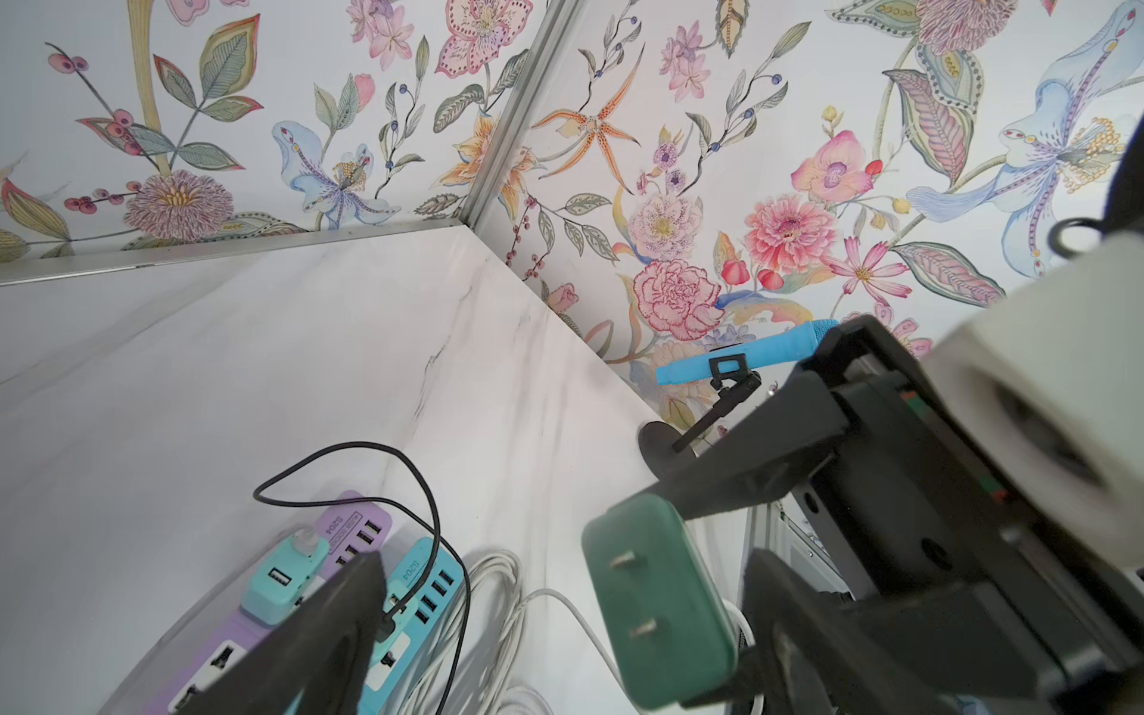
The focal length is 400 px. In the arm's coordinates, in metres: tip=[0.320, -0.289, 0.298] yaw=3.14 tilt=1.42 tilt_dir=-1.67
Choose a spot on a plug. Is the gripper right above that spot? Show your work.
Plug: pixel (655, 600)
Spot straight below the gripper: below the image
Gap right in the image ≈ 0.016 m
Gap up in the image ≈ -0.006 m (measured parallel to the ground, though from here the point appears above the landing spot)
Image right, in the arm's axes = (cos(yaw), sin(yaw)) = (cos(3.14), sin(3.14)) = (-1.000, 0.002)
Image up, in the arm's axes = (-sin(yaw), cos(yaw)) = (-0.002, -1.000)
Move = gap right × image right + gap up × image up = 0.016 × (-1.000, 0.002) + (-0.006) × (-0.002, -1.000) = (-0.016, 0.006) m
Target = tip + move = (0.320, -0.289) + (-0.016, 0.006) = (0.304, -0.283) m
Distance to move = √((-0.016)² + 0.006²) = 0.017 m
Lined up (within 0.02 m)? 0.017 < 0.02, so yes
